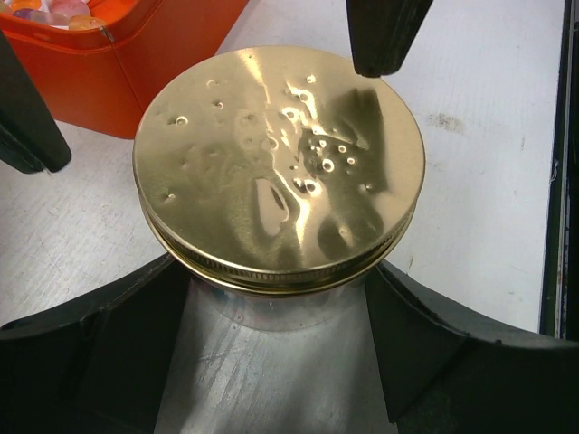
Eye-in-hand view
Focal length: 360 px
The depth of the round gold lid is 9.6 centimeters.
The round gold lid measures 7.7 centimeters across.
